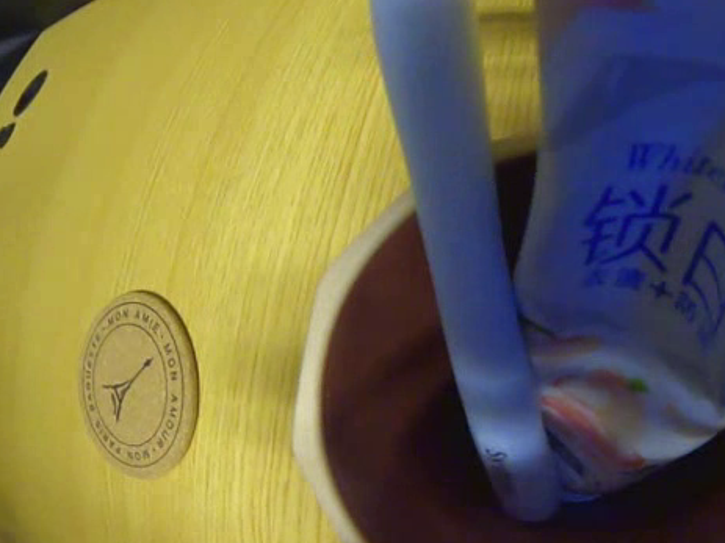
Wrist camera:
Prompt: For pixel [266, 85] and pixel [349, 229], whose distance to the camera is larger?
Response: pixel [266, 85]

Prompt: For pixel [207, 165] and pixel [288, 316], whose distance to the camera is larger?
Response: pixel [207, 165]

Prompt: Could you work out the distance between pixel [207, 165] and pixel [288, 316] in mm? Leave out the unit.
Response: 104

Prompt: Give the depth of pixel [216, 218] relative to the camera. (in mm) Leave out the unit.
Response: 232

